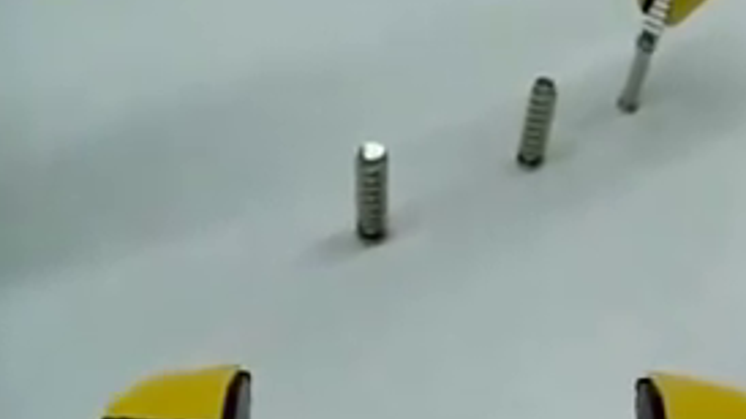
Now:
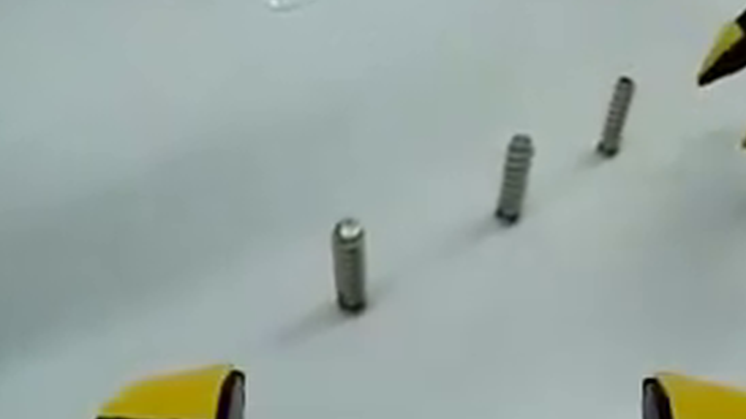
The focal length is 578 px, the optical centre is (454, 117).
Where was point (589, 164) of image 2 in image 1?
[610, 117]
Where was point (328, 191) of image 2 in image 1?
[349, 130]
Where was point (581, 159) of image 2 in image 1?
[602, 111]
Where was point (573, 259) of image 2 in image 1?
[590, 207]
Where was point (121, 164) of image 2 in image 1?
[149, 100]
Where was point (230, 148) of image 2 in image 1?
[258, 87]
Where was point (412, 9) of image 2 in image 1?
out of view
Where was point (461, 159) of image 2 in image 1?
[485, 108]
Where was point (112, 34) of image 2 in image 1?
out of view
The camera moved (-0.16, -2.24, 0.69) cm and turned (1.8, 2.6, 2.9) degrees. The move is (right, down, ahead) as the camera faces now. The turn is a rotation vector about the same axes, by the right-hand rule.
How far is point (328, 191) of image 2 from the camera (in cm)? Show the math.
Same point in image 1: (349, 130)
Lens distortion: small
Corrected for the turn = (349, 130) rotated by (-1.8, -2.6, -2.9) degrees = (323, 154)
Parallax in y = 154 - 191 = -37 px
Pixels from centre = 154 - 117 = 37 px
Depth = (focal length * move down - pixels from centre * move ahead) / parallax = (578 * (-2.24) - 37 * 0.69) / (-37) = (-1294.72 - 25.53) / (-37) = -1320.25 / (-37) = 35.7 cm
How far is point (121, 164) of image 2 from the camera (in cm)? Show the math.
Same point in image 1: (149, 100)
Lens distortion: too large to triangulate
Estimated depth ≈ 35.4 cm
